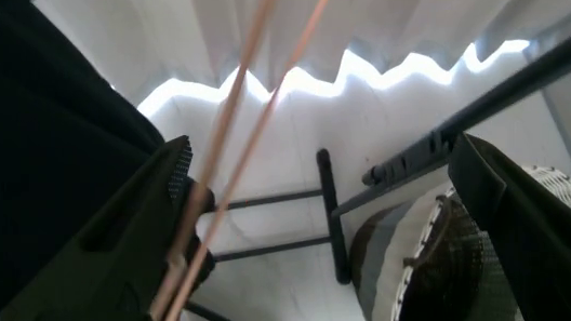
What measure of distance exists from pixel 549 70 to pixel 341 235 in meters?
0.87

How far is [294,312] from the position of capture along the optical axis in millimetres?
1003

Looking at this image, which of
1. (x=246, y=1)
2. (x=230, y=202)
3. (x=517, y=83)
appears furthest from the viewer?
(x=230, y=202)

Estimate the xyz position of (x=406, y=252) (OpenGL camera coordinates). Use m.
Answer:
(0.231, -0.176, -0.664)

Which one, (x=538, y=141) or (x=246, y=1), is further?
(x=538, y=141)

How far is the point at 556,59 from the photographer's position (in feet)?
0.79

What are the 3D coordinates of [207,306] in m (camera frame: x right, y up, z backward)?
(-0.222, -0.414, -1.000)

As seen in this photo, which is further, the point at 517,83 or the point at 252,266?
the point at 252,266

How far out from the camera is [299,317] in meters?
1.00

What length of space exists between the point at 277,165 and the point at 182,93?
0.38 m

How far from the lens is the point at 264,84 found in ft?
3.76

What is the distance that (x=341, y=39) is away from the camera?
1035 millimetres

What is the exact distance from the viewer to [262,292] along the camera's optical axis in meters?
1.01

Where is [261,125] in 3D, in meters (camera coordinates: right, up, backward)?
(-0.078, 0.112, -1.125)

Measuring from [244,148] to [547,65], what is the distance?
91.8 cm

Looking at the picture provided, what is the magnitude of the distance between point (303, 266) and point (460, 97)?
0.81 metres

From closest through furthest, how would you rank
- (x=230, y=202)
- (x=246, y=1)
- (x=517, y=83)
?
(x=517, y=83), (x=246, y=1), (x=230, y=202)

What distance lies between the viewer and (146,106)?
3.572 ft

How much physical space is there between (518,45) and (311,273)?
1119mm

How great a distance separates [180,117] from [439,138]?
0.86 metres

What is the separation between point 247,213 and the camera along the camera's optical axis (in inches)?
42.09

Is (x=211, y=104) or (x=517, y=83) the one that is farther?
(x=211, y=104)

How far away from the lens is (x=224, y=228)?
1053mm
